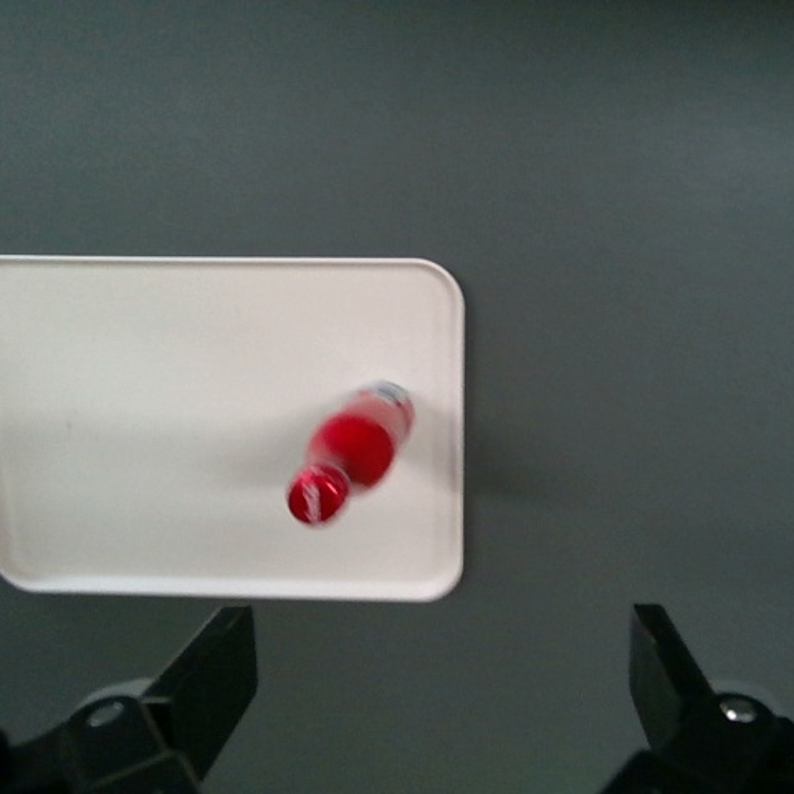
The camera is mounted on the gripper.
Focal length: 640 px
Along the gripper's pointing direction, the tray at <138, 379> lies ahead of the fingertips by 34.0cm.
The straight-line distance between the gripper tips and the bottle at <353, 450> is 21.3cm.
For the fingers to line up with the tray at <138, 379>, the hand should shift 25.4cm to the left.
